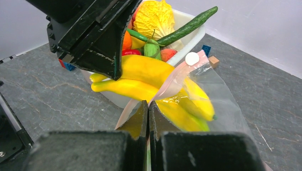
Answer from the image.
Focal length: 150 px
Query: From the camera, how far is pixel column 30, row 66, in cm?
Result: 49.3 cm.
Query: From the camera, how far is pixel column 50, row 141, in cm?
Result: 3.2 cm.
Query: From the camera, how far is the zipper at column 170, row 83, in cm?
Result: 15.9 cm.
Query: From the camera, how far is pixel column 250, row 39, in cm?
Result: 59.3 cm.
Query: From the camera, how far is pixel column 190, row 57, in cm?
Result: 17.1 cm.
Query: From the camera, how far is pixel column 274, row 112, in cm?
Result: 43.6 cm.
